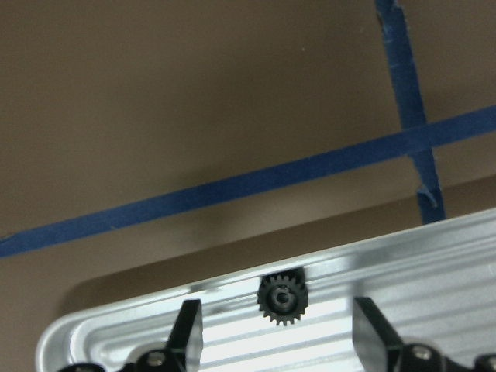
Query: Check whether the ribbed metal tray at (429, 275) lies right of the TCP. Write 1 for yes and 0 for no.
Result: 1
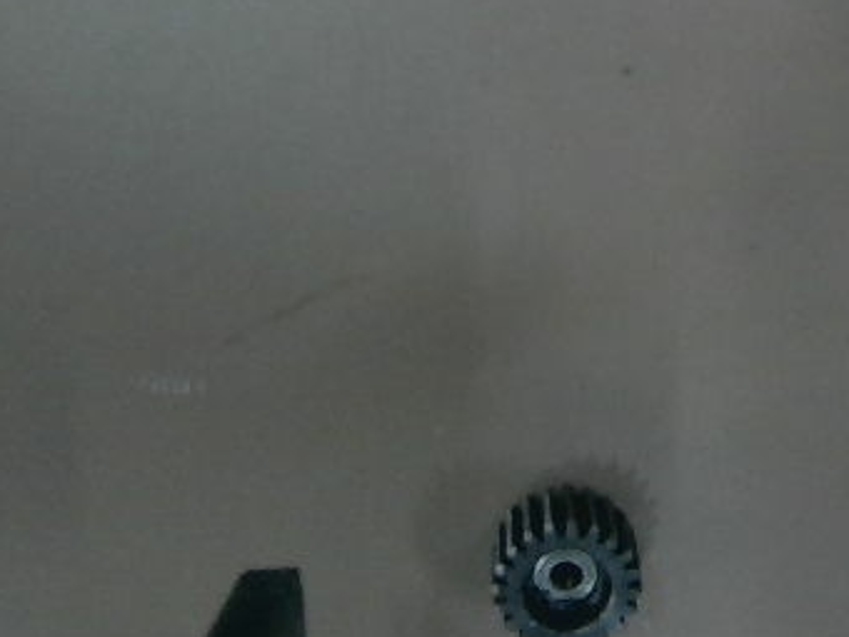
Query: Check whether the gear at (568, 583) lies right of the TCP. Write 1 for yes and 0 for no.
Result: 0
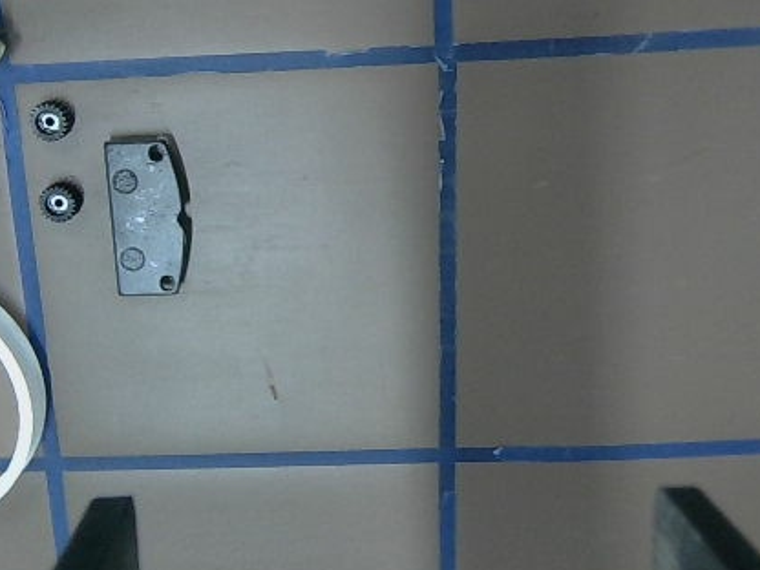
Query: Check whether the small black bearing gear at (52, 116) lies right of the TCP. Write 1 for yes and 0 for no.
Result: 0
